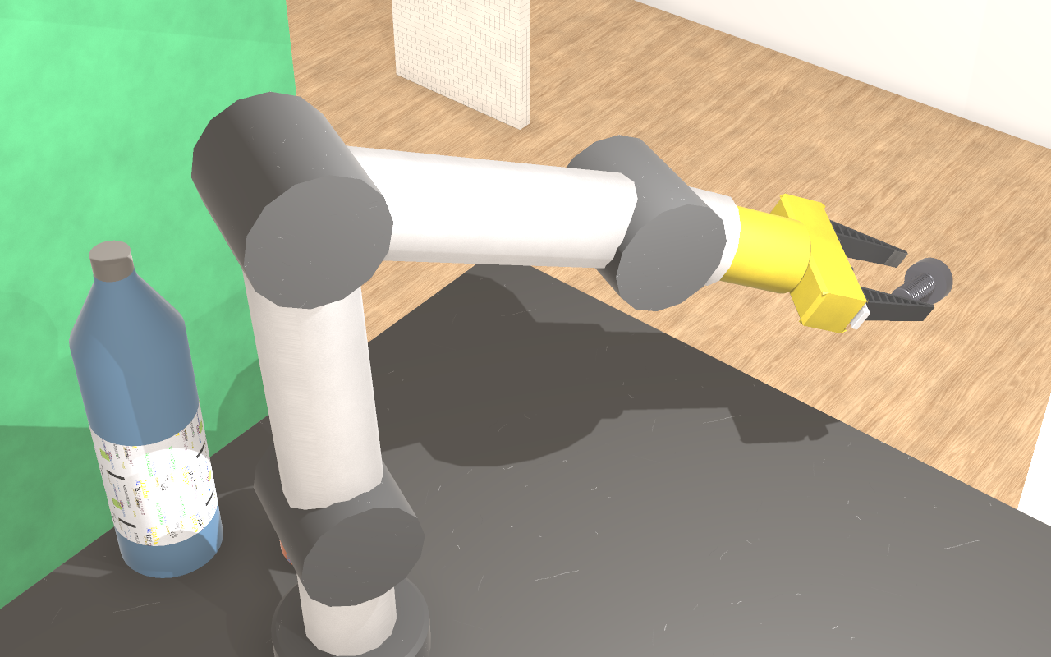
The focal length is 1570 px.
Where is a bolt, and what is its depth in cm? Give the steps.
Pixel: (926, 282)
Edge pixels: (906, 274), (952, 286)
Span in the image = √((952 − 906)² + (286 − 274)²) = 48 px
Physical span ≈ 4.0 cm
Depth = focal length × physical span ÷ span in the image = 1570 × 4.0 ÷ 48 = 130.8 cm
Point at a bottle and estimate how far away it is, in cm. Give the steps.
Pixel: (145, 420)
Edge pixels: (88, 422), (197, 395)
Span in the image = √((197 − 88)² + (422 − 395)²) = 112 px
Physical span ≈ 8.6 cm
Depth = focal length × physical span ÷ span in the image = 1570 × 8.6 ÷ 112 = 120.6 cm
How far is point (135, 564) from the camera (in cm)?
132.0
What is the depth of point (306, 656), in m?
1.215
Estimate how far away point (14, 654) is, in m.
1.261
